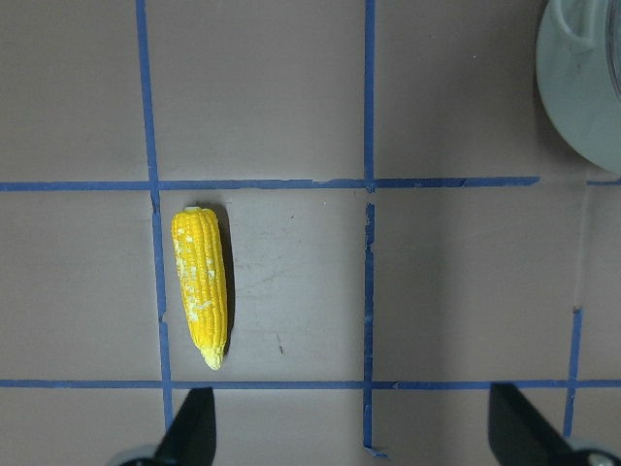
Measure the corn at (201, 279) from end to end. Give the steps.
True span ≈ 18.3 cm
Edge pixels: (191, 206), (215, 369)
Span in pixels = √((215 − 191)² + (369 − 206)²) = 165 px
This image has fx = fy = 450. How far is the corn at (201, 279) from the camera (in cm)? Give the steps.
Distance from the camera = focal length × true span / span in pixels = 450 × 18.3 / 165 = 49.9 cm
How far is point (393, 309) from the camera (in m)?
0.517
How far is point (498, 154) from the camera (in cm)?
48.6
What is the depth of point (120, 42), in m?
0.472
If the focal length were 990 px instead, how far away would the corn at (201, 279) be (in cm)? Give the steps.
Distance from the camera = focal length × true span / span in pixels = 990 × 18.3 / 165 = 109.8 cm
